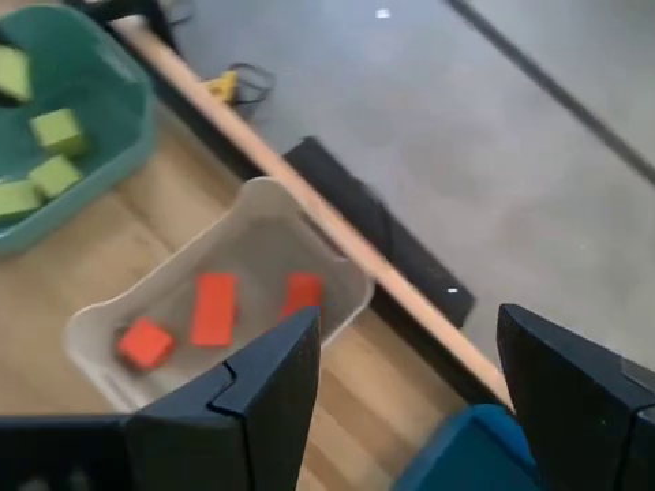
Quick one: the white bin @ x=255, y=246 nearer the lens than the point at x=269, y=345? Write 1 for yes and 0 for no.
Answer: 0
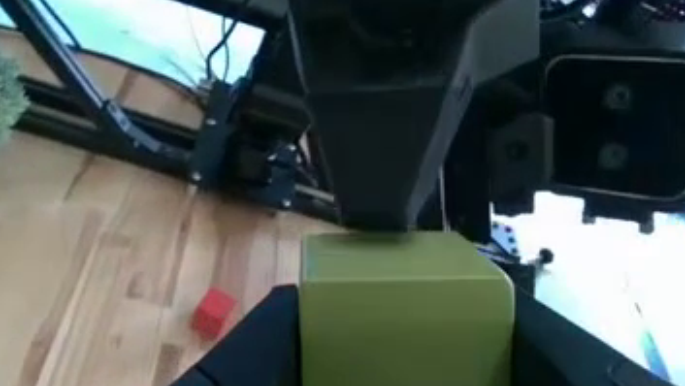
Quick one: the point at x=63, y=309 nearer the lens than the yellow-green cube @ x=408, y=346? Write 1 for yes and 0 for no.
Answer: 0
